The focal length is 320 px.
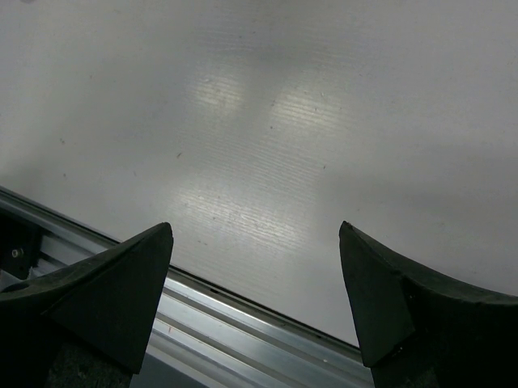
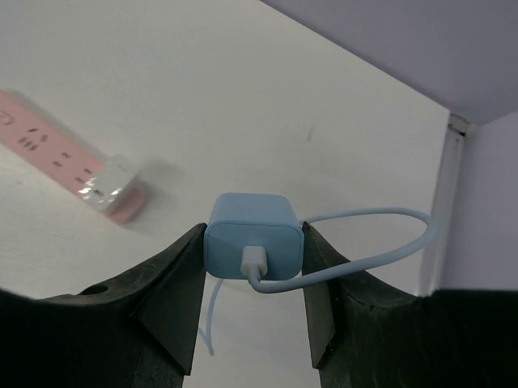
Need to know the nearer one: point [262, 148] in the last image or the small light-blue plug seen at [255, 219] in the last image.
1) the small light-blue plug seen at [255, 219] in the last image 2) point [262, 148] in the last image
1
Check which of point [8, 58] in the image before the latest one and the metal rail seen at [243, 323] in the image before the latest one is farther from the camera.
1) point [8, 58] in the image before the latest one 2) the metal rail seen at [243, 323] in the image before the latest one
1
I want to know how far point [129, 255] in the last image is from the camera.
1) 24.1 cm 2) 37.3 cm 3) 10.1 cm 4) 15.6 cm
2
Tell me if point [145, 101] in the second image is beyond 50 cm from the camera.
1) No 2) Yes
1
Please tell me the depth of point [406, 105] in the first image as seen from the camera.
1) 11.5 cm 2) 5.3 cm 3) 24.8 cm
3
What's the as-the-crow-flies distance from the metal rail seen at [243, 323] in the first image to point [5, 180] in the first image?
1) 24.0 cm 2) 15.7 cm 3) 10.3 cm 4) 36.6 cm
4
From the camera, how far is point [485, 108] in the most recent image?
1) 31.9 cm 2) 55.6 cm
2
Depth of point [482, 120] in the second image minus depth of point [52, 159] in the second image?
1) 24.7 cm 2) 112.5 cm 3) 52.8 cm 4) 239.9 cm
1
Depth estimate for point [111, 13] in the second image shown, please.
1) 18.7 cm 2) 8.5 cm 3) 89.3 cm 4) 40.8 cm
4
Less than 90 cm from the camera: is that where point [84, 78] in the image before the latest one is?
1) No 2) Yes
2
